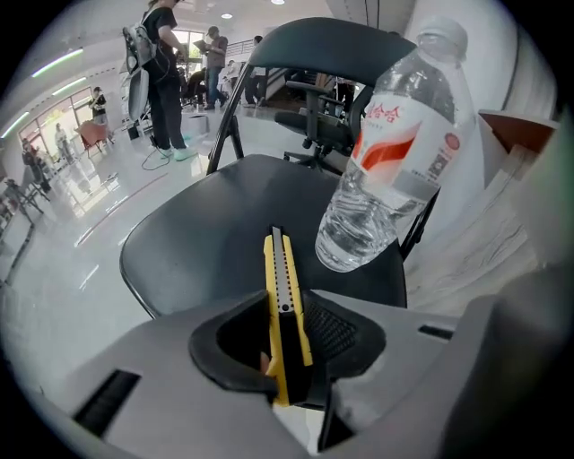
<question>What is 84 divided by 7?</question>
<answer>84 divided by 7 is 12.</answer>
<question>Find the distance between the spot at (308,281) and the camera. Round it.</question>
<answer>14cm.</answer>
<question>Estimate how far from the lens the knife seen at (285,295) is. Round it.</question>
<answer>10cm.</answer>
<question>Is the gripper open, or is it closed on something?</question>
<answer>Closed on something</answer>
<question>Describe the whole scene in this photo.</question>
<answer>A gripper with black fingers holds a yellow and black tool over a dark folding chair, and a clear plastic bottle with a white and red label is on the chair. Behind it is a bright indoor space with a shiny pale floor, an office chair and several people standing around.</answer>
